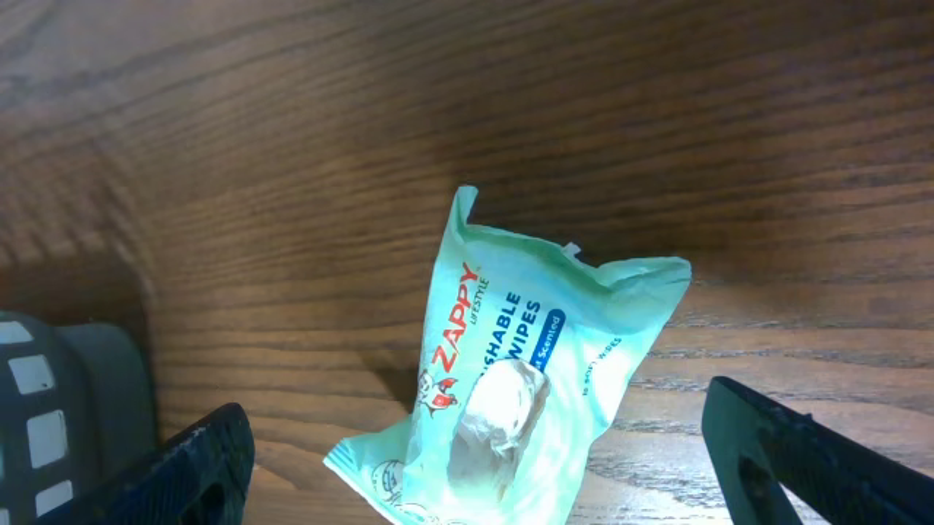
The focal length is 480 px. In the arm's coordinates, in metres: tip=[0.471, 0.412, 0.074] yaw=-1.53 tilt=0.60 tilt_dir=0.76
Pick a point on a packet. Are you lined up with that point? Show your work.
Packet: at (543, 323)
Where the gripper would land if lowered vertically: (519, 390)
Error right in the image: about 0.007 m
Error up in the image: about 0.019 m
Image right, in the arm's axes = (cos(yaw), sin(yaw)) = (cos(-1.53), sin(-1.53)) = (0.041, -0.999)
Image up, in the arm's axes = (-sin(yaw), cos(yaw)) = (0.999, 0.041)
Move = error right * image right + error up * image up = 0.007 * (0.041, -0.999) + 0.019 * (0.999, 0.041) = (0.019, -0.006) m
Target = tip + move = (0.471, 0.412) + (0.019, -0.006) = (0.490, 0.406) m
Distance to move = sqrt(0.019^2 + (-0.006)^2) = 0.01992 m
Lined up (within 0.02 m)? 0.01992 < 0.02, so yes
